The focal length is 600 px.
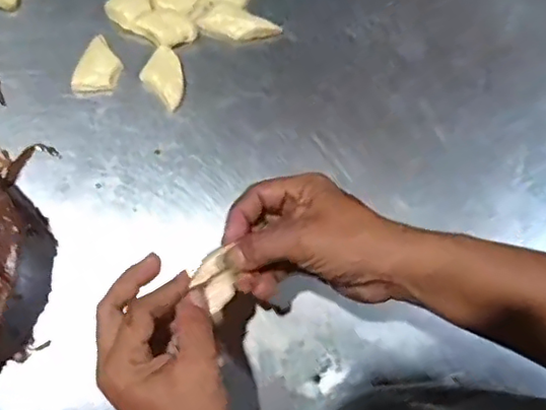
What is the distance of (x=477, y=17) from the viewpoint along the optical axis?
589 mm

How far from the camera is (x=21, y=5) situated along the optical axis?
1.749 ft

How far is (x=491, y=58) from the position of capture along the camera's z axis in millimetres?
581

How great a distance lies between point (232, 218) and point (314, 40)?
23.5 centimetres

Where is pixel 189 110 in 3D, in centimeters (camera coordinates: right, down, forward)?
(-7.7, -8.4, 52.7)

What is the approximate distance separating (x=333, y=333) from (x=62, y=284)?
225mm

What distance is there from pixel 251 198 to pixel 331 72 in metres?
0.203

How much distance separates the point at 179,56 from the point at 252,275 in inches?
9.48

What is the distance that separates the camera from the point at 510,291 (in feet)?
1.219

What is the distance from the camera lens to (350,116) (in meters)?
0.553

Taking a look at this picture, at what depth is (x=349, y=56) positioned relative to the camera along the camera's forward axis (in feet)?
1.864

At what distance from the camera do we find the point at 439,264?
1.232 ft

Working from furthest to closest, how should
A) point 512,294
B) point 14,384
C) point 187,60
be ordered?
point 187,60, point 14,384, point 512,294

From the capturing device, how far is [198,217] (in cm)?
50.5

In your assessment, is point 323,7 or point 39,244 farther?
point 323,7

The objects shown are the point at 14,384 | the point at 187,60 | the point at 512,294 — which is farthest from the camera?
the point at 187,60

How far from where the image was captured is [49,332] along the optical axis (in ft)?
1.522

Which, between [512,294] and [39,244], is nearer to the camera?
[512,294]

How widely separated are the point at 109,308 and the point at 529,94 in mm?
421

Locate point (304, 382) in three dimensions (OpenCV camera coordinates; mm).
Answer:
(22, 142, 485)

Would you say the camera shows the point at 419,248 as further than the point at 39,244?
No

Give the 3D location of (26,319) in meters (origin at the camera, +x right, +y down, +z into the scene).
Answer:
(-0.199, 0.093, 0.457)

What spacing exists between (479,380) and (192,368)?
252mm
